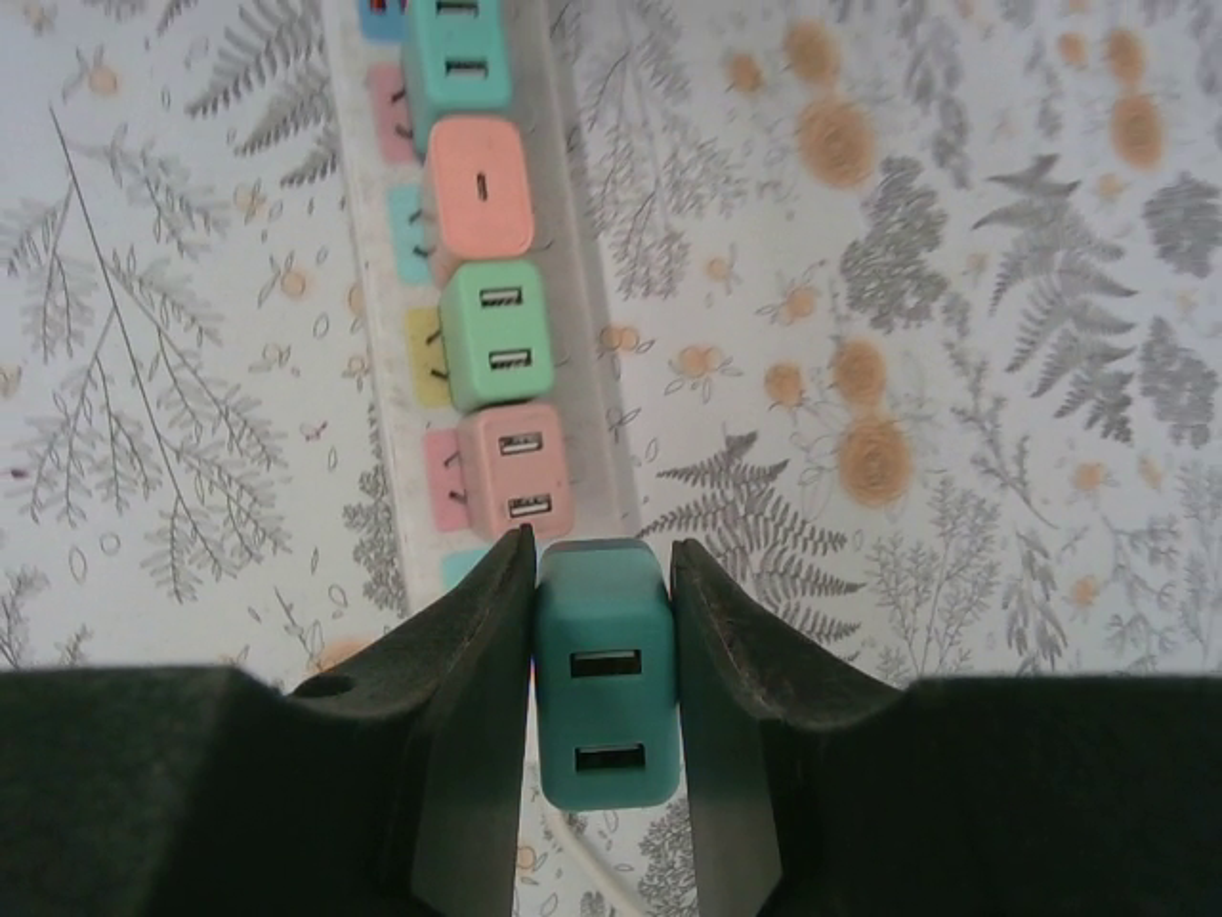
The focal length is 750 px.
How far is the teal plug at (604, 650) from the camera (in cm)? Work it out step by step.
Physical size ≈ 4.8 cm
Edges: (600, 541), (611, 807)
Apparent size = √((611 - 600)² + (807 - 541)²) = 266 px
Distance from the camera = focal length · physical size / apparent size = 750 · 4.8 / 266 = 13.5 cm
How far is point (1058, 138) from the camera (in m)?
0.388
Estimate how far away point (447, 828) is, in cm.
6.0
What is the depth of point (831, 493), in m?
0.335
